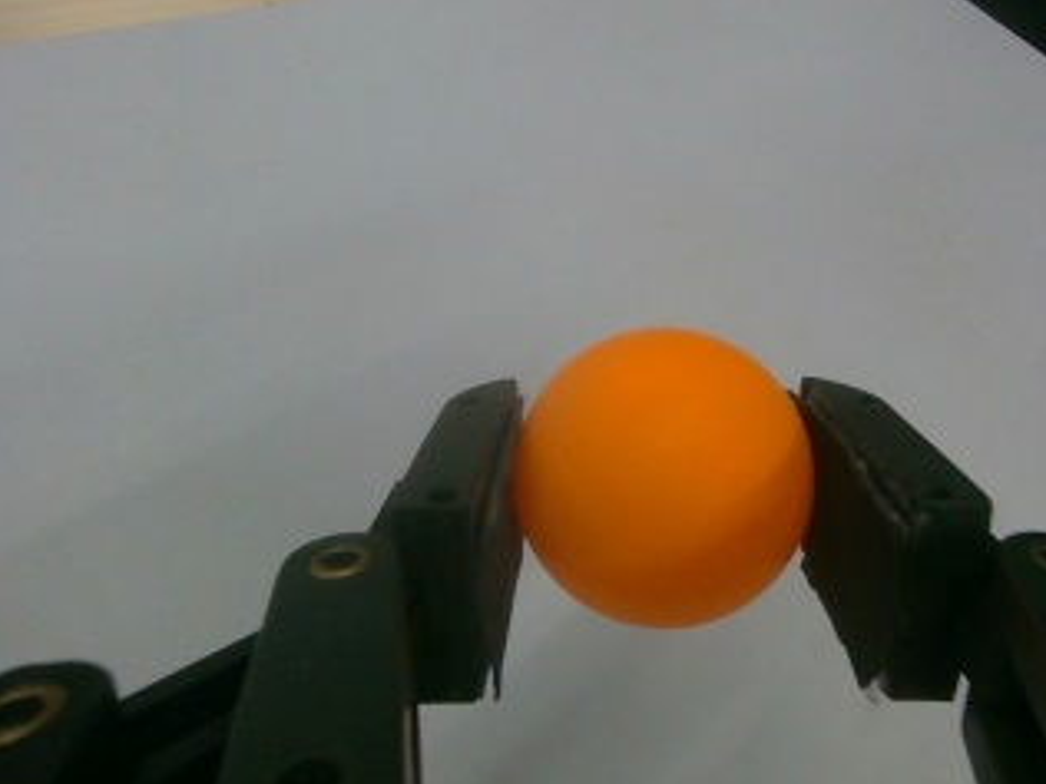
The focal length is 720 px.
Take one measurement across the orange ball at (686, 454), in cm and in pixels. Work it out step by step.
Real size ≈ 3.3 cm
Edges: (559, 582), (767, 374)
Apparent size = sqrt((767 - 559)^2 + (582 - 374)^2) = 294 px
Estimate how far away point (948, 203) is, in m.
0.320
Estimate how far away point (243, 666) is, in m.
0.065
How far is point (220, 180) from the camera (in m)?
0.222
